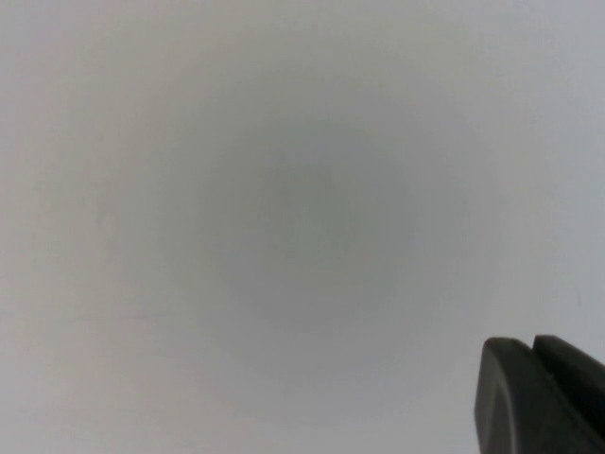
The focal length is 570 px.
Prompt: What's the camera depth reading for the point at 20,189?
(A) 37.2 centimeters (B) 17.2 centimeters (C) 11.7 centimeters (D) 25.3 centimeters
Response: A

Prompt: Is the point at 207,269 in excess of 17 centimeters from the lens?
(A) No (B) Yes
Response: B

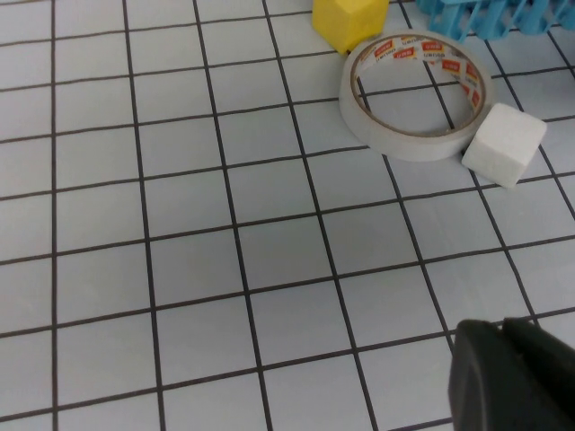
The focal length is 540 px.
Prompt: What's the camera depth reading for the point at 92,182?
(A) 32.6 centimeters (B) 67.5 centimeters
Response: A

Prompt: Is the point at 216,70 in excess of 70 centimeters from the lens?
(A) Yes (B) No
Response: B

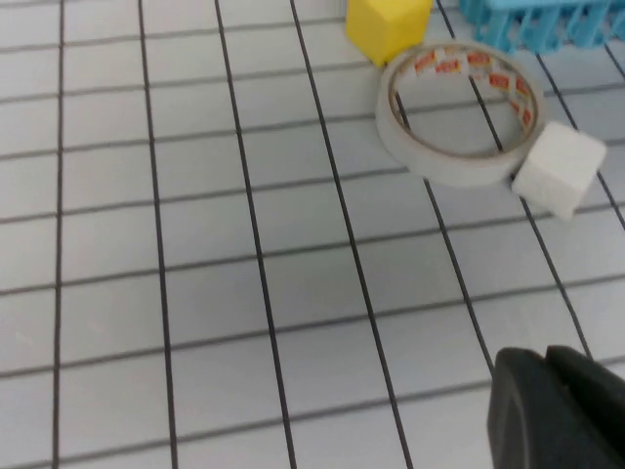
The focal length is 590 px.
Prompt: What's the camera depth reading for the point at 581,367?
(A) 1.3 centimeters (B) 5.1 centimeters (C) 2.6 centimeters (D) 10.2 centimeters
Response: D

Prompt: Is the point at 2,145 in excess of 20 centimeters from the lens?
(A) No (B) Yes
Response: B

